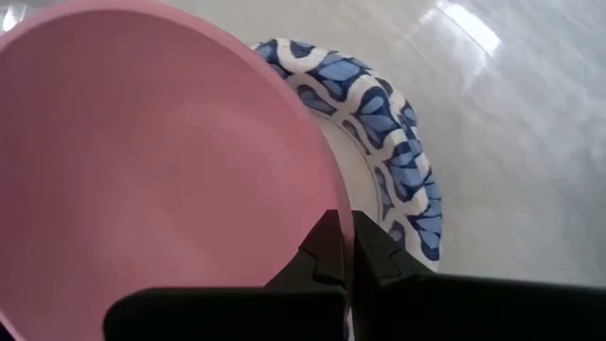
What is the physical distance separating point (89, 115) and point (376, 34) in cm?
16.9

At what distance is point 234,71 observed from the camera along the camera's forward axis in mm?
102

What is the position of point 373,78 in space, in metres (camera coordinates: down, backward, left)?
(-0.042, -0.136, -0.029)

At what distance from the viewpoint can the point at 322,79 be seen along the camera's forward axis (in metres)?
0.14

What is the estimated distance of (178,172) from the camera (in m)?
0.13

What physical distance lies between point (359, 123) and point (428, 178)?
0.134ft

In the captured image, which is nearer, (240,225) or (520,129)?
(240,225)

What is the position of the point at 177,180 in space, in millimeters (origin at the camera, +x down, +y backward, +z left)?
(4, -132, 57)

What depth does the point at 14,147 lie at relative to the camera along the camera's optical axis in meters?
0.12

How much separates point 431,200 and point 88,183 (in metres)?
0.15

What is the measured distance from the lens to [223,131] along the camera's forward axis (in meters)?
0.12

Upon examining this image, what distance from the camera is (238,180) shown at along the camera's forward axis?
125 millimetres

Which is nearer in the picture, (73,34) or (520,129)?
(73,34)

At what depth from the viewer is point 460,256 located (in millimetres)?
200

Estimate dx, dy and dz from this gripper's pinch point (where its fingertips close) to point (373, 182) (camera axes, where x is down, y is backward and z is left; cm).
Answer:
(-1.3, -6.1, -2.6)

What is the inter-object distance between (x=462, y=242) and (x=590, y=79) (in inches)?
4.51

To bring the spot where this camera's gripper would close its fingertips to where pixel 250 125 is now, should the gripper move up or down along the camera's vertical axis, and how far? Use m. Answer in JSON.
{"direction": "up", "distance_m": 0.036}

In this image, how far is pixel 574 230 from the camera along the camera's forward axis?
17.4 cm

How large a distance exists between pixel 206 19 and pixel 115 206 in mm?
178

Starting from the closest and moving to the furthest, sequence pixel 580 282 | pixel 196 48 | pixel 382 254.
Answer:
1. pixel 382 254
2. pixel 196 48
3. pixel 580 282

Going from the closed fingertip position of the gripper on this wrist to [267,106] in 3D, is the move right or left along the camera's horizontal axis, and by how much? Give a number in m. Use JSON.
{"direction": "left", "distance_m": 0.025}

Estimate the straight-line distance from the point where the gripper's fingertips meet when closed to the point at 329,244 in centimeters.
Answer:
3.4

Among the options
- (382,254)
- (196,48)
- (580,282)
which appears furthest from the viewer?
(580,282)

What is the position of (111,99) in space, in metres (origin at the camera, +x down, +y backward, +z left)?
(-0.029, -0.120, 0.078)

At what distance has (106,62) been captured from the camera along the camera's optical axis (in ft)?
0.36

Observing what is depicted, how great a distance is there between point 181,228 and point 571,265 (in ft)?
0.71

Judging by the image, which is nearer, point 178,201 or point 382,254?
point 382,254
